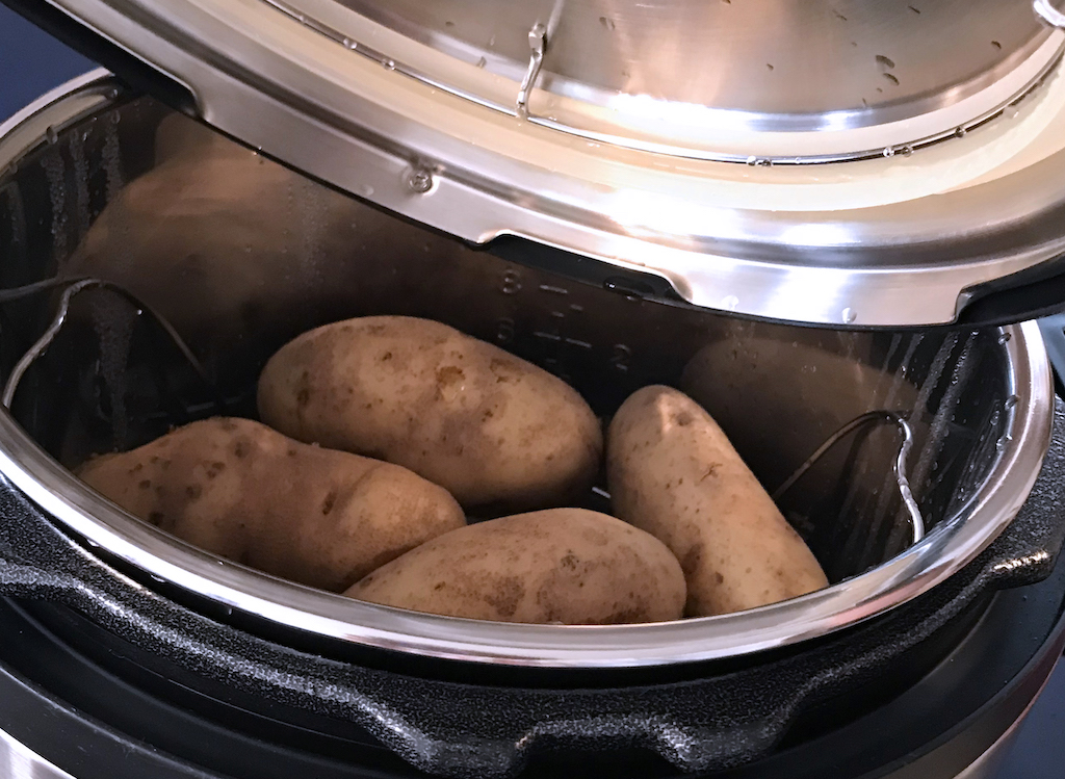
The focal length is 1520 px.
The longest visible dimension of the russet potato seen at (276, 501) is 10.3 cm.
The distance from the camera to the russet potato seen at (276, 501) comes out to 40.4 cm.
